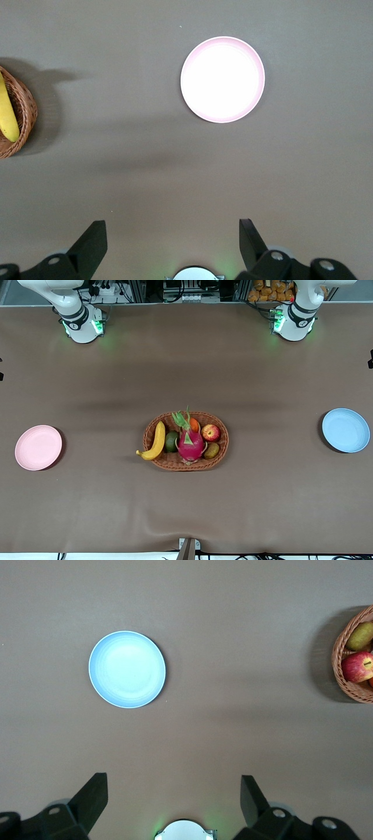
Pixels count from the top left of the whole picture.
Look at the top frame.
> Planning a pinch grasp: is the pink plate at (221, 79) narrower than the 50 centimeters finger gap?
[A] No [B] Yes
B
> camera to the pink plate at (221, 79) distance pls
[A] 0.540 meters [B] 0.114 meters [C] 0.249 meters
A
